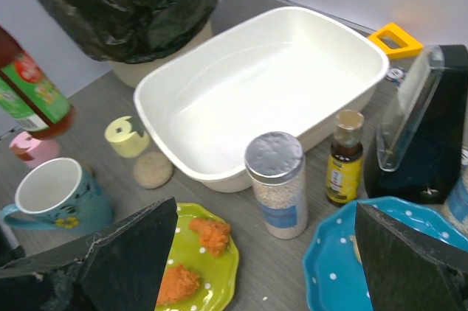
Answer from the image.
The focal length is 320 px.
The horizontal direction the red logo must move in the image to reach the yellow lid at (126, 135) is right.
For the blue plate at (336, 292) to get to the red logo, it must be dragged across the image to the left.
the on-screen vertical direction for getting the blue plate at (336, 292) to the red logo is up
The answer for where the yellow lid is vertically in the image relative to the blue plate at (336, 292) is up.
